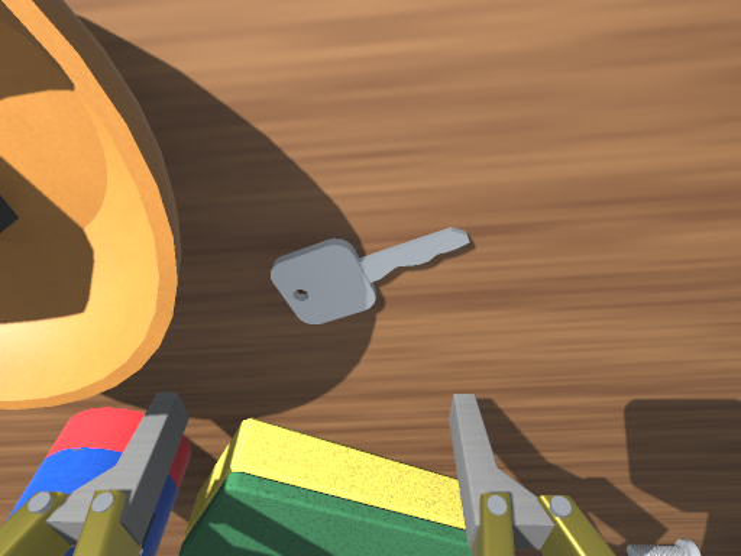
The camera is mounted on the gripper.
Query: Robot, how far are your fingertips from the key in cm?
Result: 4.9
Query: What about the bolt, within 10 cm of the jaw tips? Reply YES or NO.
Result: NO
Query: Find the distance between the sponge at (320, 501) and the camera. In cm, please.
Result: 14.4
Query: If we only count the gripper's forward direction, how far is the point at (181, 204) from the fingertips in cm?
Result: 0.9
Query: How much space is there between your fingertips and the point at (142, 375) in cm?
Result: 5.8
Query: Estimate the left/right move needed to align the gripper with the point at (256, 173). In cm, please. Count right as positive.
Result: -0.9
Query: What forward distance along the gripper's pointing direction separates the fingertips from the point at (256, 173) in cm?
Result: 0.9
